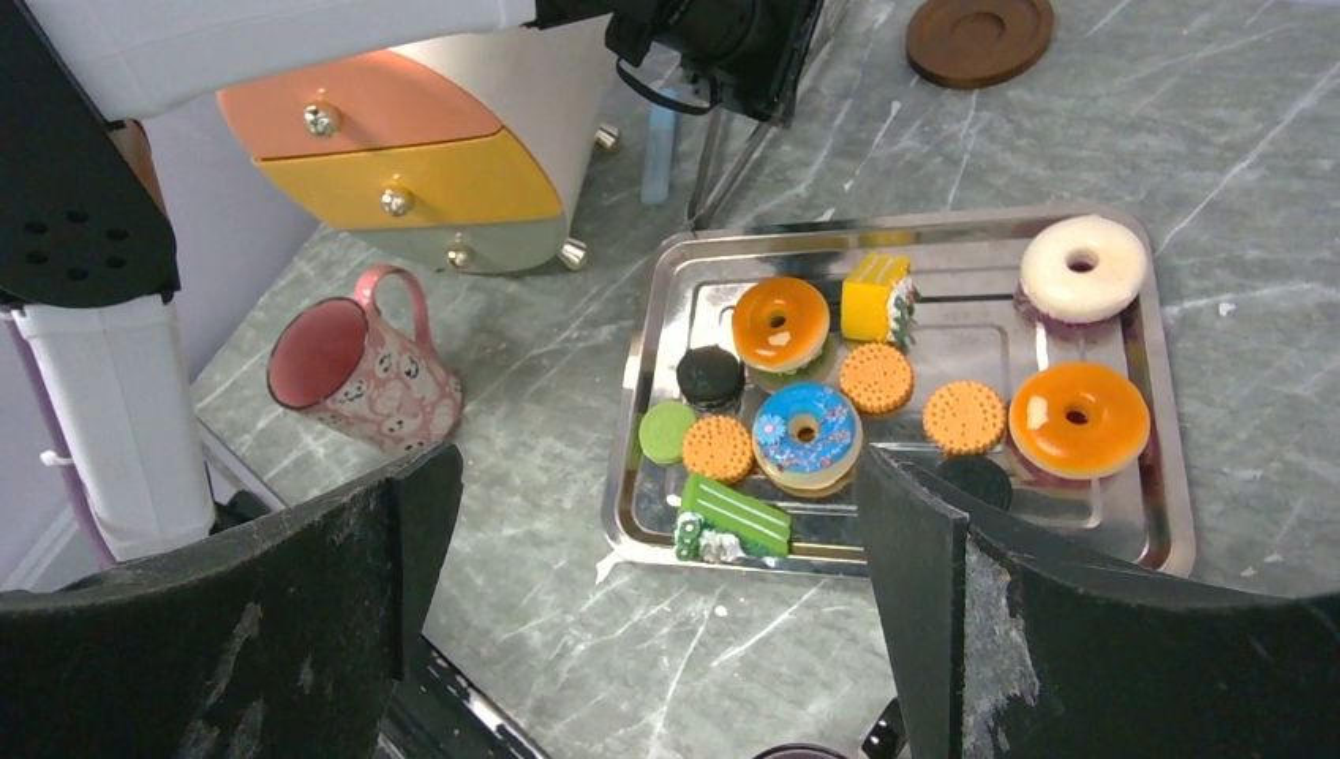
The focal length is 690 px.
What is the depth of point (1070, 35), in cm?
52.8
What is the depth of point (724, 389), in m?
0.482
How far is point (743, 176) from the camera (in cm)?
57.4
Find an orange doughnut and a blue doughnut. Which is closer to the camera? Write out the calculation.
Orange doughnut: pixel (1076, 407), depth ~ 39.2 cm
Blue doughnut: pixel (806, 402), depth ~ 43.8 cm
Comparison: 39.2 < 43.8
Closer to the camera: orange doughnut
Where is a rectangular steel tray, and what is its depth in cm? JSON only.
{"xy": [1129, 517], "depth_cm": 38.3}
